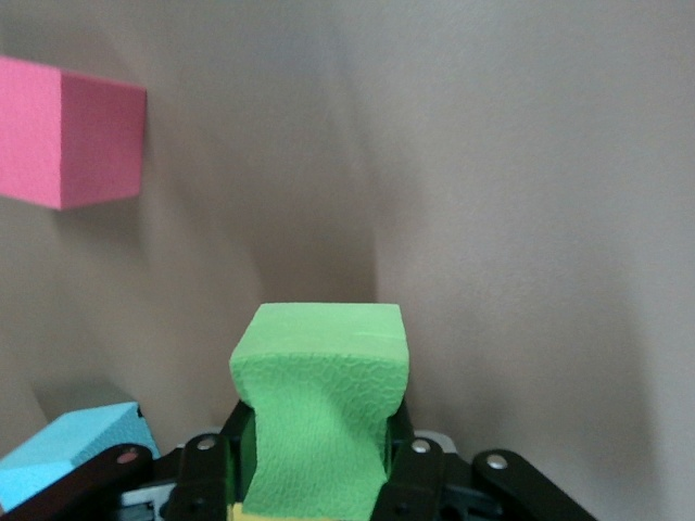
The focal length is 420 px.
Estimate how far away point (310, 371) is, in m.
0.137
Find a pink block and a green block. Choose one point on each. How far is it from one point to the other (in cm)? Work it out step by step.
Pink block: at (71, 125), depth ~ 18.5 cm
Green block: at (319, 369), depth ~ 13.7 cm
Offset across the image ~ 14.9 cm
Depth offset = 18.5 - 13.7 = 4.8 cm
Distance = sqrt(offset across the image**2 + depth offset**2) = sqrt(14.9**2 + 4.8**2) = 15.7 cm
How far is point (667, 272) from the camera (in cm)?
21.3
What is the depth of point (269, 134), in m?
0.224
